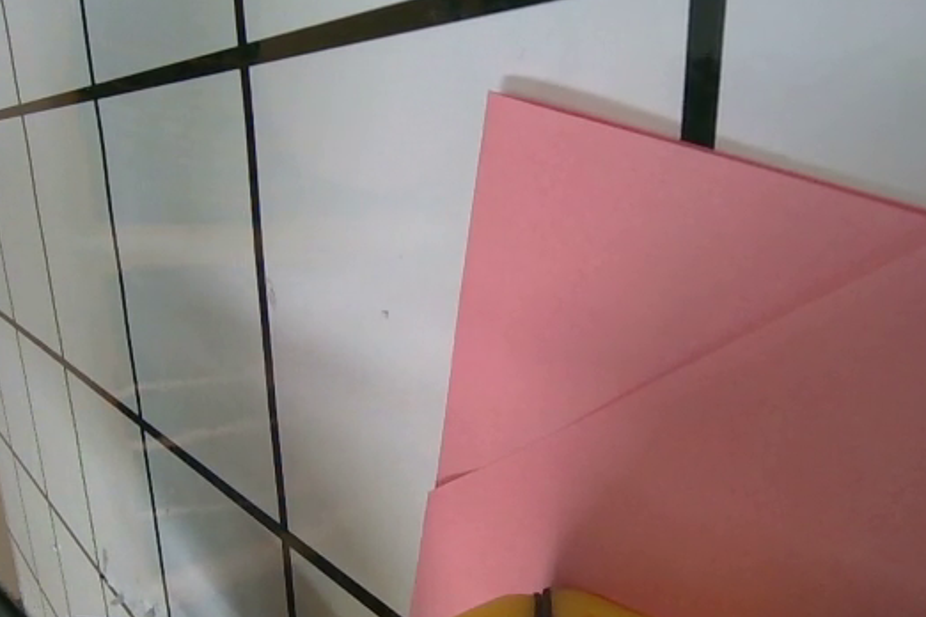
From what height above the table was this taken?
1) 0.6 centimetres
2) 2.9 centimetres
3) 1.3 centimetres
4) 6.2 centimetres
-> 4) 6.2 centimetres
